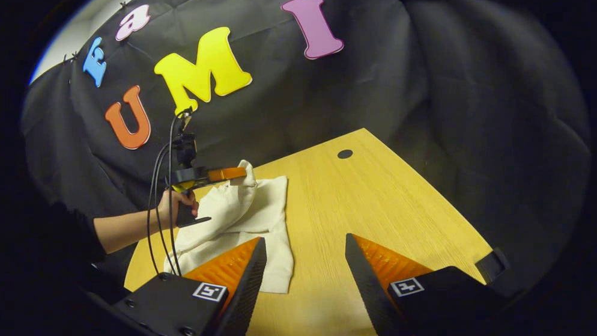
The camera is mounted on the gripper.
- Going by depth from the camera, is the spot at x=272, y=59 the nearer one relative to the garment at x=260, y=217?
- no
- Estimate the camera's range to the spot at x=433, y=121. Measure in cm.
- around 70.6 centimetres
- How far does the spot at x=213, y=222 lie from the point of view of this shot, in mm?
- around 518 millimetres
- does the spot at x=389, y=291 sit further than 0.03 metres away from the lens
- yes
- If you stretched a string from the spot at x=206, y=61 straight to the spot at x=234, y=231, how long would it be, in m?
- around 0.661 metres
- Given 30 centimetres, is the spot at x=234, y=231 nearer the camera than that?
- no
